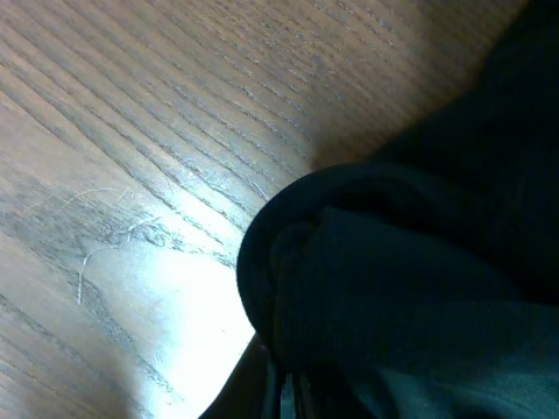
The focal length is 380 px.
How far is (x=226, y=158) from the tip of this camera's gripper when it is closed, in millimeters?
74

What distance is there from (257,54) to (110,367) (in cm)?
14.2

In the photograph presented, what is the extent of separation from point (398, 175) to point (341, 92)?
3.6 cm

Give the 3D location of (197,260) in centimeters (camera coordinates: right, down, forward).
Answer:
(-3.2, 2.0, 15.1)

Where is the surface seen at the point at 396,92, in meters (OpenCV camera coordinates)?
(0.042, -0.042, 0.134)

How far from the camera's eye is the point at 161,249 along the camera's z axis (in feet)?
0.496

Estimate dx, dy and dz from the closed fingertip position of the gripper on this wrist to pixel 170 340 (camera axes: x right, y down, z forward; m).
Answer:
(-0.046, 0.021, 0.063)

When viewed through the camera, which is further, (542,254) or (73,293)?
(73,293)

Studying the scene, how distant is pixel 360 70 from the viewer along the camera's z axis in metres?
0.133

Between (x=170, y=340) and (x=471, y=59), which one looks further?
(x=170, y=340)

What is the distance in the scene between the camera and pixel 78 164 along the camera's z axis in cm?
14.7

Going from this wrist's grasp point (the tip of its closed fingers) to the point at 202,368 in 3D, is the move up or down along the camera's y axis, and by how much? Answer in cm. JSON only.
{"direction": "down", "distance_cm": 3.3}

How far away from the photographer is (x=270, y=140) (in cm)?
14.0

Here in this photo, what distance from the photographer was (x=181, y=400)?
0.164 m

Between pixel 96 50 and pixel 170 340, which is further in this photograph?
pixel 170 340

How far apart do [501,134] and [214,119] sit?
0.101 metres

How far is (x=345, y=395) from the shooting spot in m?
0.060

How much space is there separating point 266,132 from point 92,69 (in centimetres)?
6.8

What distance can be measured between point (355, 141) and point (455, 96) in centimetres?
3.9

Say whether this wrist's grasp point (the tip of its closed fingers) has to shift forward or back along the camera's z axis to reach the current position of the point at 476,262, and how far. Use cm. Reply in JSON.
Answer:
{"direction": "forward", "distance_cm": 3.0}

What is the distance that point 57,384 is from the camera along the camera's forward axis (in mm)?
166

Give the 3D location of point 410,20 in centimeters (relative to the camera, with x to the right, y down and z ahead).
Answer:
(4.5, -6.5, 12.9)

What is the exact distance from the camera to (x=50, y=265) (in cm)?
15.6

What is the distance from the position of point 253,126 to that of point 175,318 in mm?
84

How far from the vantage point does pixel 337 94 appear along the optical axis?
13.5cm
